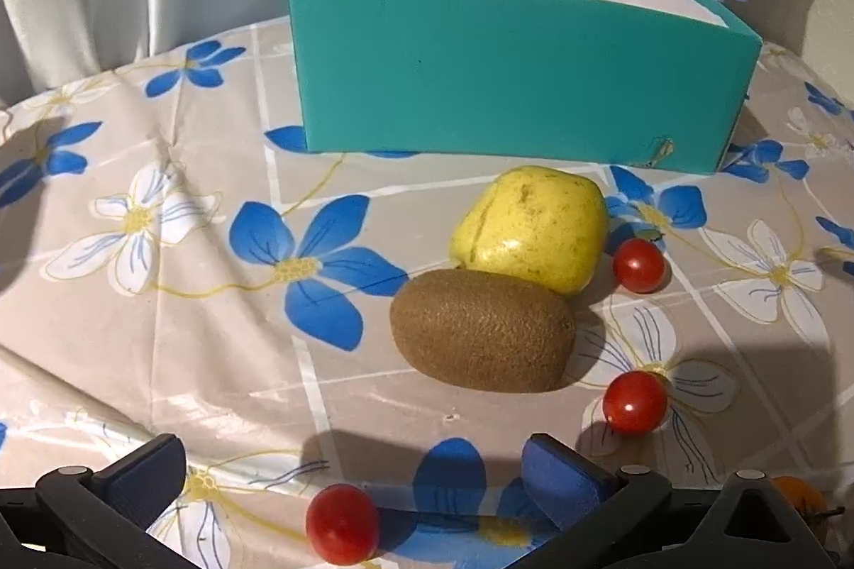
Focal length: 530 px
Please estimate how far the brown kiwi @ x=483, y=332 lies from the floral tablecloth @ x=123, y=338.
I'd say 6.4 inches.
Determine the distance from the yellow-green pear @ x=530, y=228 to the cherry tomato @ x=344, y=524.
Looks like 5.1 inches.
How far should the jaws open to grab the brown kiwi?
1.7 inches
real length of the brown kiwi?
Roughly 2.8 inches.
